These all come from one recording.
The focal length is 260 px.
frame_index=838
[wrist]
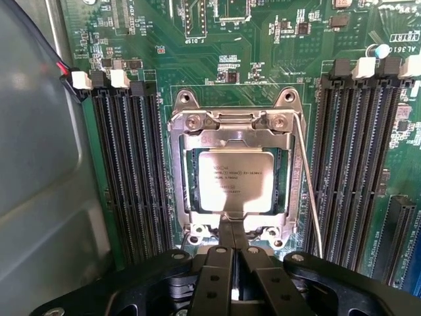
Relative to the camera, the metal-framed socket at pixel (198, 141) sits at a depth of 144 mm.
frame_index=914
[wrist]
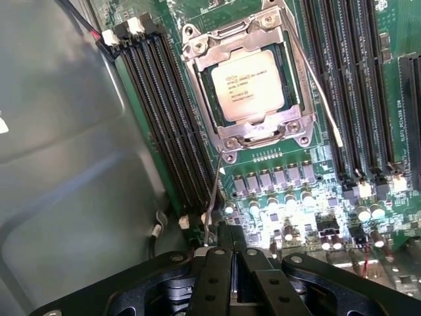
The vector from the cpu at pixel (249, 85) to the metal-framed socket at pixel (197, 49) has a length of 42 mm.
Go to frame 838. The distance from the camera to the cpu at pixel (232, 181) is 150 mm.
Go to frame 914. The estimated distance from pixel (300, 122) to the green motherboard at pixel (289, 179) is 45 mm.
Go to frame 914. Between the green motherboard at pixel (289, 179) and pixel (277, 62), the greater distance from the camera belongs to the green motherboard at pixel (289, 179).
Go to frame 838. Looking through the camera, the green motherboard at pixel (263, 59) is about 132 mm away.
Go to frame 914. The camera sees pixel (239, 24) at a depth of 162 mm.
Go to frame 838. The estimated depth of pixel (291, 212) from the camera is 159 mm.
